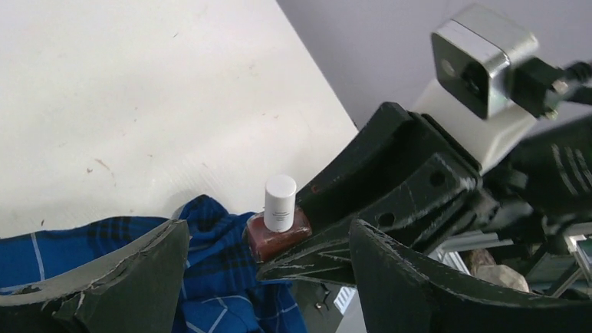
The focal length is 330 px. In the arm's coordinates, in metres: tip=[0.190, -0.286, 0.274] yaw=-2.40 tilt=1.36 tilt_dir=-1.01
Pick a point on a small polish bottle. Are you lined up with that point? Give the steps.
Small polish bottle: pixel (279, 228)
Spot straight below the gripper: (107, 284)
Gap right in the image ≈ 0.024 m
Gap up in the image ≈ 0.009 m
Image right, in the arm's axes = (cos(yaw), sin(yaw)) = (cos(-2.40), sin(-2.40)) = (-0.737, -0.675)
Image up, in the arm's axes = (-sin(yaw), cos(yaw)) = (0.675, -0.737)
Move = gap right * image right + gap up * image up = 0.024 * (-0.737, -0.675) + 0.009 * (0.675, -0.737) = (-0.012, -0.023) m
Goal = tip + move = (0.190, -0.286) + (-0.012, -0.023) = (0.178, -0.309) m
Length of the move = sqrt((-0.012)^2 + (-0.023)^2) = 0.026 m
Lined up (within 0.02 m)? 0.026 >= 0.02, so no
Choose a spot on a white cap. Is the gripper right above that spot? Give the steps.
White cap: pixel (281, 184)
Spot straight below the gripper: (107, 284)
Gap right in the image ≈ 0.008 m
Gap up in the image ≈ 0.024 m
Image right, in the arm's axes = (cos(yaw), sin(yaw)) = (cos(-2.40), sin(-2.40)) = (-0.737, -0.675)
Image up, in the arm's axes = (-sin(yaw), cos(yaw)) = (0.675, -0.737)
Move = gap right * image right + gap up * image up = 0.008 * (-0.737, -0.675) + 0.024 * (0.675, -0.737) = (0.010, -0.023) m
Goal = tip + move = (0.190, -0.286) + (0.010, -0.023) = (0.200, -0.309) m
Length of the move = sqrt(0.010^2 + (-0.023)^2) = 0.025 m
Lined up (within 0.02 m)? 0.025 >= 0.02, so no
